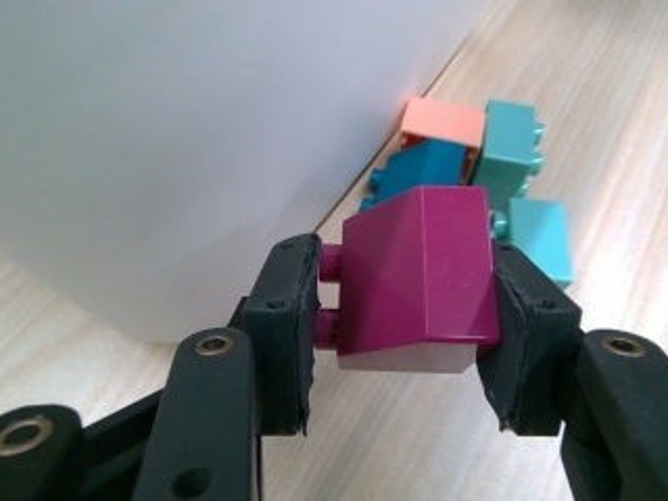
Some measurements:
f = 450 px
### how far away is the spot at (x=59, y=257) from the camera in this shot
10.3 centimetres.

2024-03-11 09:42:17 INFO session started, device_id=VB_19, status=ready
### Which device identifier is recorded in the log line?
VB_19

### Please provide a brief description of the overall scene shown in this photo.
A dark mechanical gripper is holding a magenta plastic toy piece above a light, wood-grained surface. Behind it lie several other toy pieces in blue, salmon and teal shades. A large, smooth, pale object occupies the upper left of the view.

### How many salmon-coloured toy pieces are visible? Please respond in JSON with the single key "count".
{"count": 1}

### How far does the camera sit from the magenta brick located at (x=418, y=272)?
8.9 centimetres.

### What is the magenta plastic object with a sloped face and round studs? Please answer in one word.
Block

